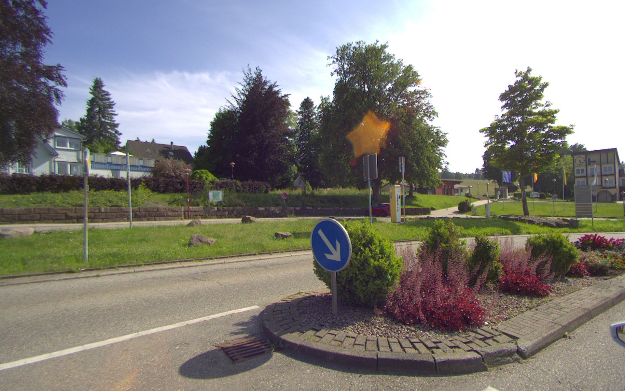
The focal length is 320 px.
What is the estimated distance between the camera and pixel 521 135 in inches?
863

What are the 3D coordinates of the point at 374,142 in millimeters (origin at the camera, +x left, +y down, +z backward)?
(-7638, -6803, -40803)

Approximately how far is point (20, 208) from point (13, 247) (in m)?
10.7

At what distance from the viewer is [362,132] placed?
122 feet

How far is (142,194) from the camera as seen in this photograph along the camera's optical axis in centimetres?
2319

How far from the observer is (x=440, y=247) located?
210 inches

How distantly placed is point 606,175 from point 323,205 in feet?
275

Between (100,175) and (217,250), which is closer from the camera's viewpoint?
(217,250)

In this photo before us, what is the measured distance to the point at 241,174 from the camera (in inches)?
2308

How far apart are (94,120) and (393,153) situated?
62.3 metres

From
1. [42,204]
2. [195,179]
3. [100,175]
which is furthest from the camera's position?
[195,179]

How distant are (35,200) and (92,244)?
44.4ft

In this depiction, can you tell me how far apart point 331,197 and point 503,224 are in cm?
2345

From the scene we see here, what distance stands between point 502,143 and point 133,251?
23943 mm

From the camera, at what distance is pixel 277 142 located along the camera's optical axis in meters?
65.3

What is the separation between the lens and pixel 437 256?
17.6 feet

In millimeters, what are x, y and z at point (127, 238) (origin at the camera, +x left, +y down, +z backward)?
(5681, 1175, -9696)

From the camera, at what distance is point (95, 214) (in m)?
18.6

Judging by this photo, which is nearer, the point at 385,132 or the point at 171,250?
the point at 171,250

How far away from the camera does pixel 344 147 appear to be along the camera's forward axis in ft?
126

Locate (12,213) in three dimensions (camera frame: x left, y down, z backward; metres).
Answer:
(15.13, 0.76, -16.05)

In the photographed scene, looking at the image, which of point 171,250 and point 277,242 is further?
point 277,242

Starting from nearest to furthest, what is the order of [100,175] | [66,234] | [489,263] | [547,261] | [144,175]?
[489,263], [547,261], [66,234], [100,175], [144,175]
